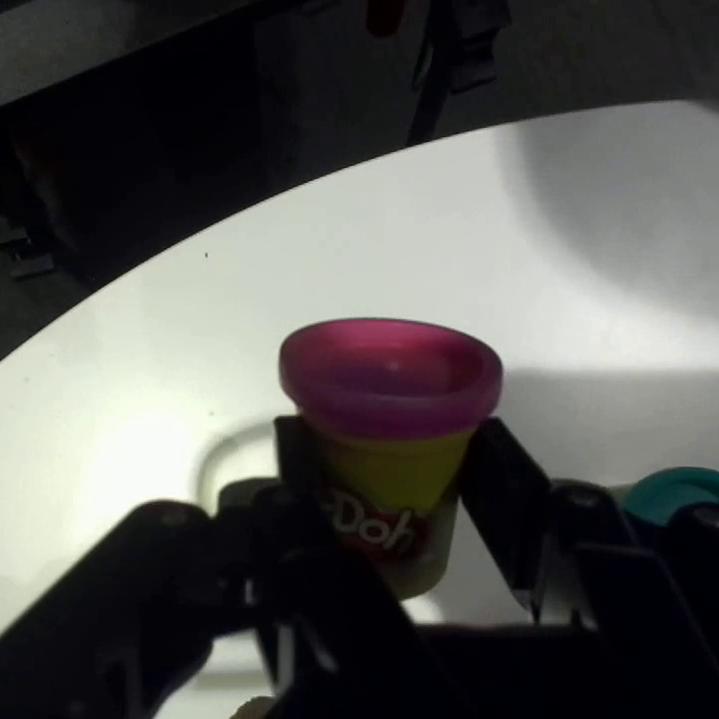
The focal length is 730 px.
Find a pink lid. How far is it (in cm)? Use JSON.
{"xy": [385, 377], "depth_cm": 18.3}
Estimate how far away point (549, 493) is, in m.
0.129
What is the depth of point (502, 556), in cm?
14.3
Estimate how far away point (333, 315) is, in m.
0.313
